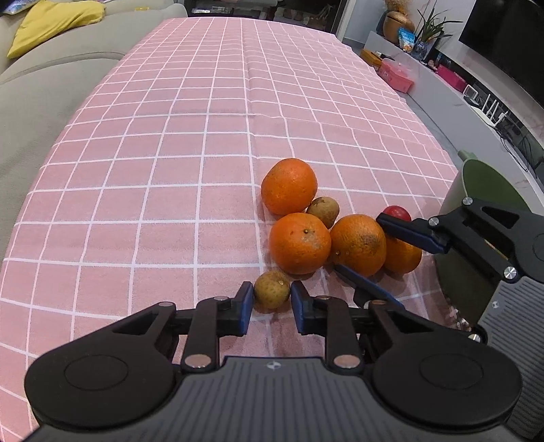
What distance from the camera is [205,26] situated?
1.802ft

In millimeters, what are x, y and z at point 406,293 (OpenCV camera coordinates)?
(118, 59, 196)

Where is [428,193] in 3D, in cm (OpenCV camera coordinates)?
(20.0, -4.4, 28.1)

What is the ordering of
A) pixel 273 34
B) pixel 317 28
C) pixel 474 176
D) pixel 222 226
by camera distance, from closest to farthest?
pixel 222 226, pixel 474 176, pixel 273 34, pixel 317 28

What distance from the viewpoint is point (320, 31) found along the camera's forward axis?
2.341 feet

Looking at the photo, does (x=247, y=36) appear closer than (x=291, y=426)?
No

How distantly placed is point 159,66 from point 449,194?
472mm

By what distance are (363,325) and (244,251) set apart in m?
0.116

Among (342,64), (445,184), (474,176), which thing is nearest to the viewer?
(474,176)

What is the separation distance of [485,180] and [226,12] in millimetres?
2679

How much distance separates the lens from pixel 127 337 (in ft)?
0.205

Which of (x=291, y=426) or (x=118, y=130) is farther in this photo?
(x=118, y=130)

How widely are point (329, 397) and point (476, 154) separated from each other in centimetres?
173.8

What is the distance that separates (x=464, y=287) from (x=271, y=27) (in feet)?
2.780

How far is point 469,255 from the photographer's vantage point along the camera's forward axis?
0.111m

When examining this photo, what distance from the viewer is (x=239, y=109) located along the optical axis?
0.294 meters

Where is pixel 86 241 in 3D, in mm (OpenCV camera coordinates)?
(-153, 11, 164)

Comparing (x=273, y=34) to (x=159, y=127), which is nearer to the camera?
(x=159, y=127)

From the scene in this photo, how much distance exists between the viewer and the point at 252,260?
0.187 metres

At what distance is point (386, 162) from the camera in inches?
11.61

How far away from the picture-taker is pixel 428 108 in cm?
149.7

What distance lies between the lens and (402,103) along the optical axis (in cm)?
44.3

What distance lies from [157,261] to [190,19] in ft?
2.884
